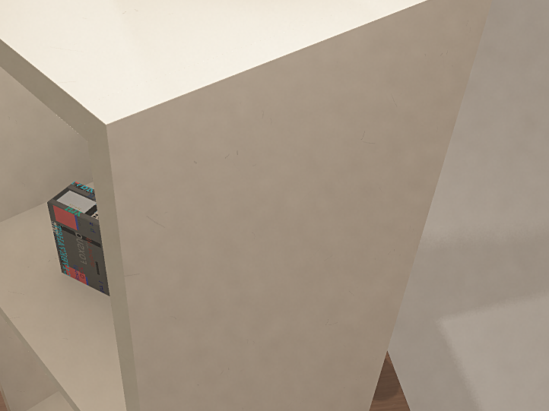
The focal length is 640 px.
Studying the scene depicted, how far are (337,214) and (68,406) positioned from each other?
0.600 meters

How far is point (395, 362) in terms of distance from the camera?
2044 mm

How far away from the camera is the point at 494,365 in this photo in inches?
81.20

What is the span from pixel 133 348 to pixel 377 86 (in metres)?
0.200

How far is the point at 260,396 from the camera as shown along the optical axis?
489mm

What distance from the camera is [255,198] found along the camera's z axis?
343mm

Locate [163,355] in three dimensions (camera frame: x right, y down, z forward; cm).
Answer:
(-6.3, 8.5, 36.1)

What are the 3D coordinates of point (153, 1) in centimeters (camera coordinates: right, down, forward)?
(-6.3, -10.7, 33.5)

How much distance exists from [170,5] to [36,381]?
652 mm

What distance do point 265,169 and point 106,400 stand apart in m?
0.280

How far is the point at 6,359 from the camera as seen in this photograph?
30.33 inches

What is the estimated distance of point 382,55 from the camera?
0.358 metres

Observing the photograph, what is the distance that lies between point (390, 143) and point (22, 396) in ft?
2.101

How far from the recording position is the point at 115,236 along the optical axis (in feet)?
0.942

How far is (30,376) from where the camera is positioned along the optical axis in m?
0.816

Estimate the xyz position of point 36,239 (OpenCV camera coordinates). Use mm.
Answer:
(-241, 34, 643)

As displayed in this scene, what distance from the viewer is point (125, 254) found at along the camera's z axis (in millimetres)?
293
